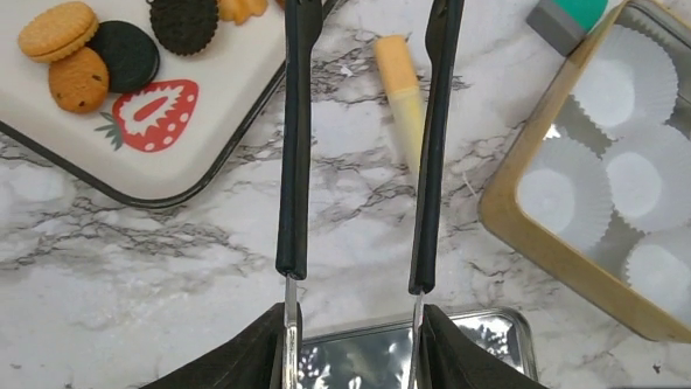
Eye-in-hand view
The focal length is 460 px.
Please estimate how far the tray at pixel [47, 116] lies ahead of the gripper tips along its pointing axis. Tell me briefly. Around 17.4cm to go.
Could you work out how far sideways the hand needs to shift to line up with the tray at pixel [47, 116]? Tell me briefly. Approximately 20.5cm left.
